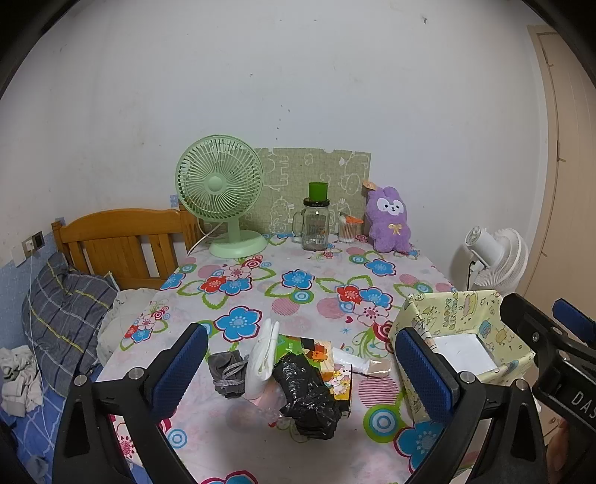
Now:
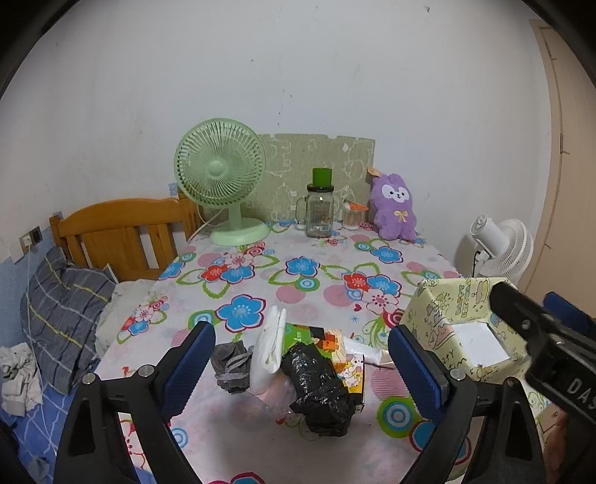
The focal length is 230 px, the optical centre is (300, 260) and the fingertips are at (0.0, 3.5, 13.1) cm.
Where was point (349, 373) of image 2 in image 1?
[337, 381]
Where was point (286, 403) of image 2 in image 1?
[277, 407]
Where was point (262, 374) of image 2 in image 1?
[255, 381]
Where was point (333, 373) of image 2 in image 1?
[321, 382]
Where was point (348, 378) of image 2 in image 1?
[336, 386]
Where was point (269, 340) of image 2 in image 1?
[262, 350]
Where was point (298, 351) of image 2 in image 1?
[288, 360]
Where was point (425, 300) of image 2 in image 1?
[410, 314]
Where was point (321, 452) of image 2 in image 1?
[311, 454]
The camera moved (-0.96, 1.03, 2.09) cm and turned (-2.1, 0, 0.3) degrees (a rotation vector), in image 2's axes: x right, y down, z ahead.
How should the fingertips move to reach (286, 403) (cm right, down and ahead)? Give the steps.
In image 1: (277, 407)
Lens distortion: too large to triangulate
Depth ≈ 21.6 cm
Right of the camera ≈ -1.5 cm
Down from the camera ≈ 15.6 cm
Offset = (right, down, depth) - fingertips = (-1.5, 15.6, 21.6) - (0.0, 3.5, 13.1) = (-1.5, 12.1, 8.5) cm
Between the fingers? no
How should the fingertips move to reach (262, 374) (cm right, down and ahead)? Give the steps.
In image 1: (255, 381)
Lens distortion: too large to triangulate
Depth ≈ 19.9 cm
Right of the camera ≈ -3.7 cm
Down from the camera ≈ 11.0 cm
Offset = (right, down, depth) - fingertips = (-3.7, 11.0, 19.9) - (0.0, 3.5, 13.1) = (-3.7, 7.5, 6.8) cm
Between the fingers? no
